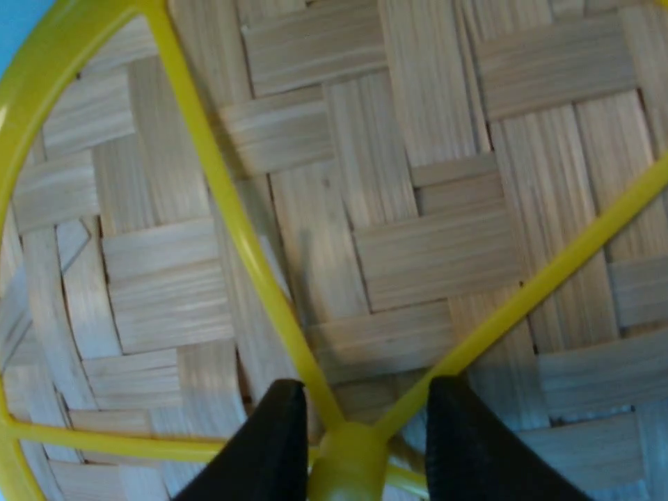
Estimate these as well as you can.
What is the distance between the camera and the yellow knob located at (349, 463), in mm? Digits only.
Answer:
114
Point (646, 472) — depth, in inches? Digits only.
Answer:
4.8
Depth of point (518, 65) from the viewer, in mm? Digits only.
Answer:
115
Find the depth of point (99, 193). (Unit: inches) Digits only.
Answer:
5.6
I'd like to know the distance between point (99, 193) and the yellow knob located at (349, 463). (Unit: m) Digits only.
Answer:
0.080
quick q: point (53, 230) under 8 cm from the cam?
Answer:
no
